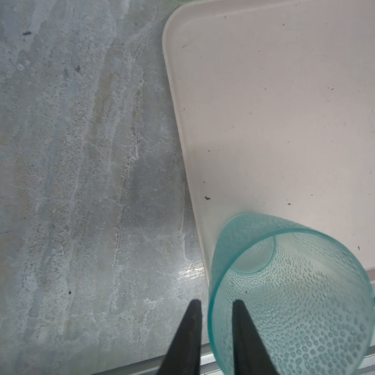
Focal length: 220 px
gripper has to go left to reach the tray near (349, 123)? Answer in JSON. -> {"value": false}
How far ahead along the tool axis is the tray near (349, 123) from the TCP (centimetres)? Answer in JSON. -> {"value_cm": 15.4}
